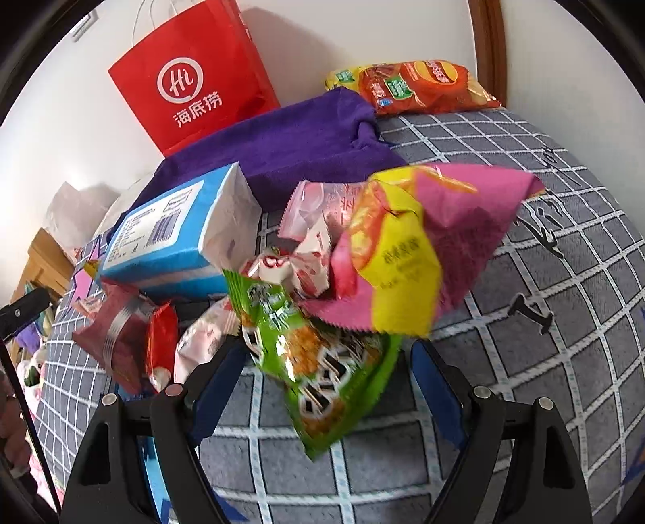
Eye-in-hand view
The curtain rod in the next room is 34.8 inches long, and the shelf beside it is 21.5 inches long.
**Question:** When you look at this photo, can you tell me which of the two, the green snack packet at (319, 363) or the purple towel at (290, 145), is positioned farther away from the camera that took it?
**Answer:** the purple towel

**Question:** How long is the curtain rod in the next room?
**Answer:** The curtain rod is 34.8 inches long.

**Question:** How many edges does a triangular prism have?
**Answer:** A triangular prism has nine edges.

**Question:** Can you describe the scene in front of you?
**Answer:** A pile of colourful snack packets and wrappers lies on a dark grey surface with a pale grid pattern. A box, some purple fabric and a shopping bag sit towards the back, near a white wall. Your dark gripper jaws reach in from the bottom of the view.

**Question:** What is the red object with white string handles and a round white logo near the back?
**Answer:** A paper shopping bag

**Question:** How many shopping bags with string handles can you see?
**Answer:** One

